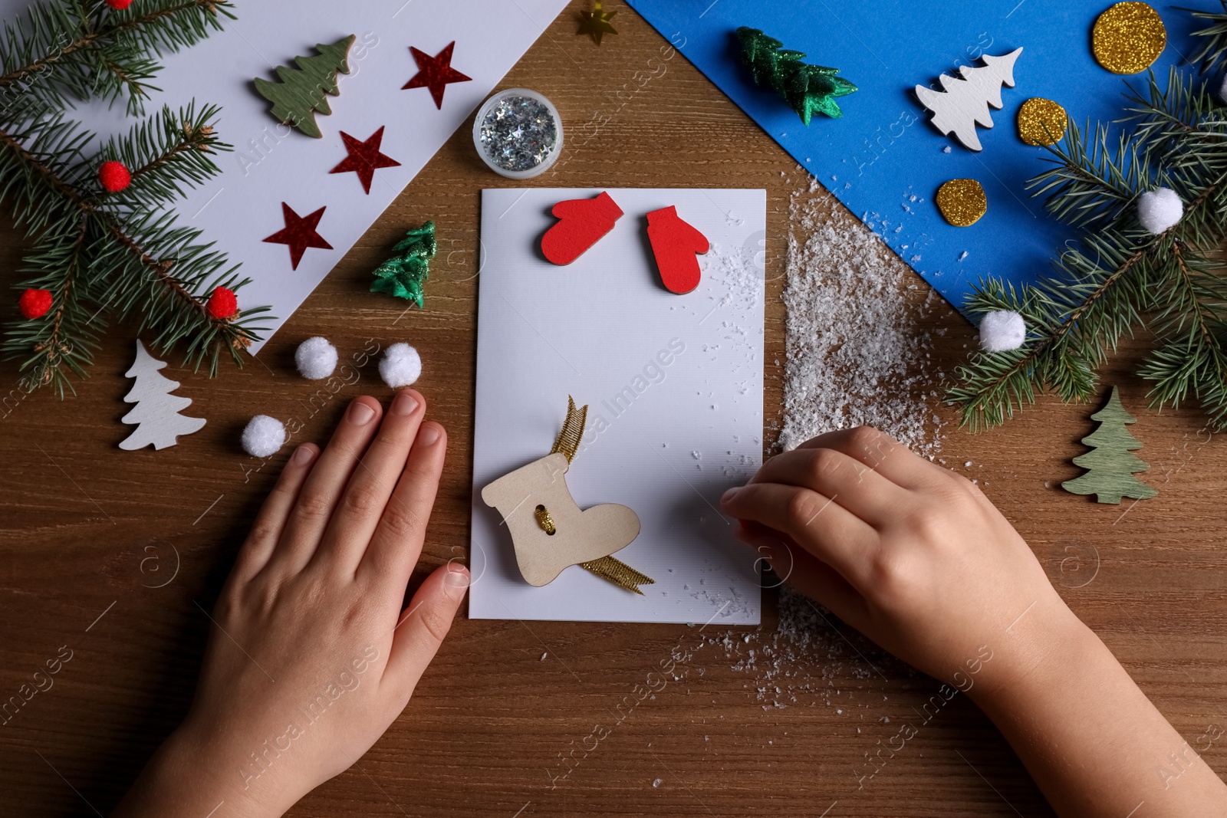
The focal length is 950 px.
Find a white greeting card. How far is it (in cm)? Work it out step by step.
Position in the image: (631, 398)
Endpoints: (616, 192), (631, 619)
Apparent size = √((631 - 616)² + (619 - 192)²) = 427 px
Actual size ≈ 15.4 cm
Distance = focal length × actual size / apparent size = 950 × 15.4 / 427 = 34.3 cm
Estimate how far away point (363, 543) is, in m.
0.337
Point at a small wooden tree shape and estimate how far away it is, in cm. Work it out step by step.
Position in the image: (1110, 458)
Endpoints: (1110, 502), (1114, 386)
Apparent size = √((1114 - 1110)² + (502 - 386)²) = 116 px
Actual size ≈ 4.1 cm
Distance = focal length × actual size / apparent size = 950 × 4.1 / 116 = 33.6 cm
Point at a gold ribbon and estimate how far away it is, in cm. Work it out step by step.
Position in the image: (546, 520)
Endpoints: (568, 395), (620, 586)
Apparent size = √((620 - 568)² + (586 - 395)²) = 198 px
Actual size ≈ 7.0 cm
Distance = focal length × actual size / apparent size = 950 × 7.0 / 198 = 33.6 cm
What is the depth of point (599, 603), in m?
0.339
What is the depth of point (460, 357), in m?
0.347
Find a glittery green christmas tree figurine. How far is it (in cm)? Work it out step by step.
Position in the image: (793, 75)
Endpoints: (738, 38), (842, 112)
Apparent size = √((842 - 738)² + (112 - 38)²) = 128 px
Actual size ≈ 4.5 cm
Distance = focal length × actual size / apparent size = 950 × 4.5 / 128 = 33.4 cm
